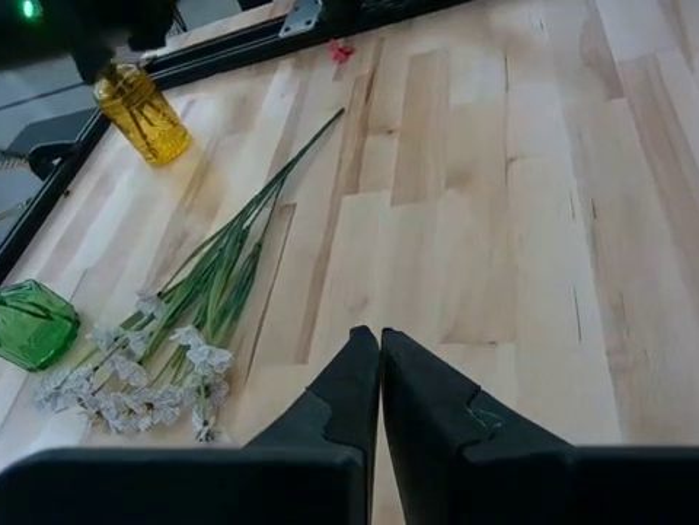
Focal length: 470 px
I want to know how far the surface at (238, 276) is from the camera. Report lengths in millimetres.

381 mm

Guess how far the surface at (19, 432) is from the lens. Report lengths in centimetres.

36.7 cm

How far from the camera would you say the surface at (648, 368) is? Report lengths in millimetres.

242 mm

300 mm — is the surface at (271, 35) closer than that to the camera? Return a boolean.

False

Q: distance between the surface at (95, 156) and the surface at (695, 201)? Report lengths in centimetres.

66.0 cm

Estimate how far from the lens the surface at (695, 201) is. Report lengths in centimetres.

28.8 cm

